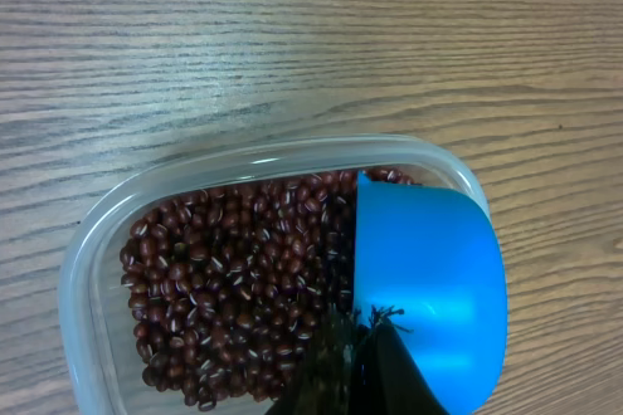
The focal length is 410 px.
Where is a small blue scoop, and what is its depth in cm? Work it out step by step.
Position in the image: (428, 259)
Edges: (353, 292), (504, 297)
Apparent size = √((504 − 353)² + (297 − 292)²) = 151 px
Physical size ≈ 4.1 cm
Depth = focal length × physical size / apparent size = 410 × 4.1 / 151 = 11.1 cm
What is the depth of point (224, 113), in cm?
20.4
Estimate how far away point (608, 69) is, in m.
0.292
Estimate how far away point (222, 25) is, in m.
0.200
